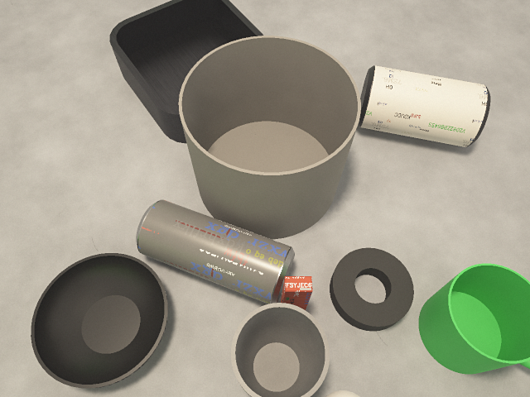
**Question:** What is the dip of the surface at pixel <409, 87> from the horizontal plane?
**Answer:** 13°

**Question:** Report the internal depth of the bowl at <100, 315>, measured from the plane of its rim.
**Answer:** 1.1 inches

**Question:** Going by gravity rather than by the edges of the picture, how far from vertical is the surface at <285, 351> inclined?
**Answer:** 90°

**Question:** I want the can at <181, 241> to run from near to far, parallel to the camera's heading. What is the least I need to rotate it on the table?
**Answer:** 70°

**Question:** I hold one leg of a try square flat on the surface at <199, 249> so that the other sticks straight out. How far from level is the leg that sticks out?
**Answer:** 64°

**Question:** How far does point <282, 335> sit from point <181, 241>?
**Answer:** 4.5 inches

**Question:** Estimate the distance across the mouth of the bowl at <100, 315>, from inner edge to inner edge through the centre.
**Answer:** 4.1 inches

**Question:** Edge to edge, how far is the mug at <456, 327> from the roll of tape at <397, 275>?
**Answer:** 0.5 inches

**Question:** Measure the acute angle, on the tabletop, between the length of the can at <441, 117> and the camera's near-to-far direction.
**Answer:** 78°

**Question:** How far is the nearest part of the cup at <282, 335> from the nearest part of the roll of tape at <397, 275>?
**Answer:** 1.7 inches

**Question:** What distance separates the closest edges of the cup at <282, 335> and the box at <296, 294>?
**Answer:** 0.4 inches

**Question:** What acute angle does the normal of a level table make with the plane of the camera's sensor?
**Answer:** 61°

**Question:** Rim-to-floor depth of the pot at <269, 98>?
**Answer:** 4.6 inches

